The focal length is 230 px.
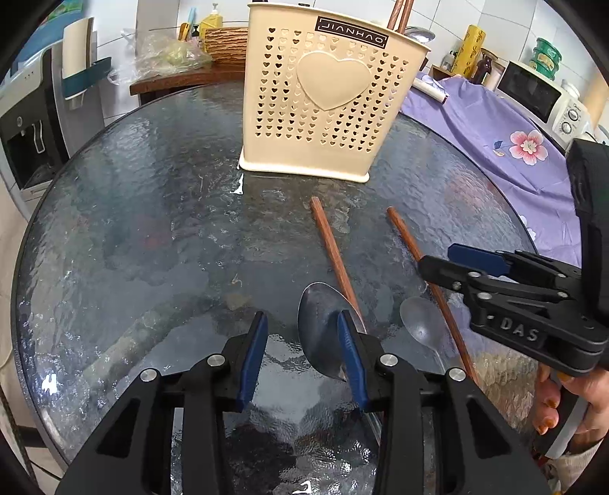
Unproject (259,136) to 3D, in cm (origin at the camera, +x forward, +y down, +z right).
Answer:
(18.3, -10.4, -3.9)

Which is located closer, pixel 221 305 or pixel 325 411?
pixel 325 411

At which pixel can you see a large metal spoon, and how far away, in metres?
(318, 331), 0.120 metres

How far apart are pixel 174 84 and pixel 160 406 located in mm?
763

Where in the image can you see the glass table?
(152, 228)

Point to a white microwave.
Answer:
(540, 95)

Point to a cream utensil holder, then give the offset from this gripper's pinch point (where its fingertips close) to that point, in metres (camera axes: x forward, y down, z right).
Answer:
(324, 102), offset (0.026, -0.157, 0.016)

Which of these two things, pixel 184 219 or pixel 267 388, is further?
pixel 184 219

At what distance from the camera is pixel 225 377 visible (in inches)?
2.83

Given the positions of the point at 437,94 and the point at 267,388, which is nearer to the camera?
the point at 267,388

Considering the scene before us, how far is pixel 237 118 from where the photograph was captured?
0.283 m

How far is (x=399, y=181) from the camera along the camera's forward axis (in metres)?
0.255

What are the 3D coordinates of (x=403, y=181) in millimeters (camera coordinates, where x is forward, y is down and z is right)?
(258, -92, 122)

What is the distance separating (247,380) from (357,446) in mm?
83

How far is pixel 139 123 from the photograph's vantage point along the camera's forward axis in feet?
0.828

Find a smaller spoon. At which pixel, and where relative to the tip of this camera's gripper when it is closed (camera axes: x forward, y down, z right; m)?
(418, 324), offset (0.018, 0.014, 0.082)

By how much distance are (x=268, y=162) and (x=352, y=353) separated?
0.601ft

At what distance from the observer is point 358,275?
6.49 inches

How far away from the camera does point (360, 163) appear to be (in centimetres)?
21.4

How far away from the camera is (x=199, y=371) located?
0.231 feet

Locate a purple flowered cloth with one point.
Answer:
(495,126)

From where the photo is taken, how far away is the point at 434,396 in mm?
61

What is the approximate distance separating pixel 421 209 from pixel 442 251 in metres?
0.057
